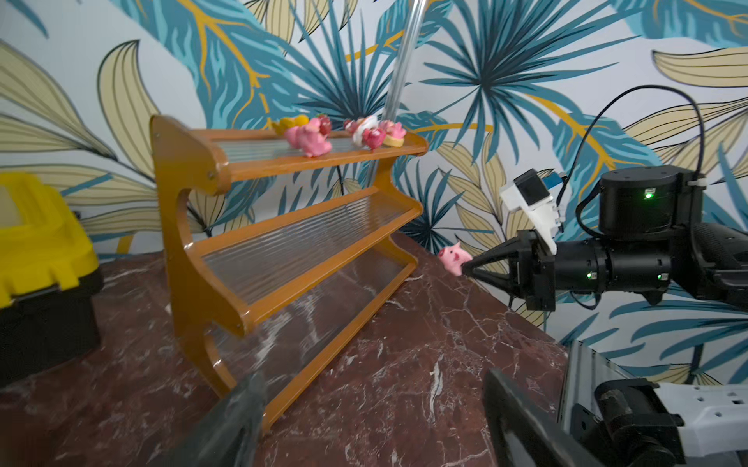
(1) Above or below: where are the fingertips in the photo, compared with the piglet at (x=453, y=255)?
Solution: below
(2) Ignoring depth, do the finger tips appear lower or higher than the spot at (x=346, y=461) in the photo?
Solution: higher
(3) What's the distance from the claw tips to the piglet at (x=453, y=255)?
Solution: 11.7 inches
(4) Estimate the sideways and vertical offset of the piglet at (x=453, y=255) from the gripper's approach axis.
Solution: right 4.5 inches / down 4.2 inches
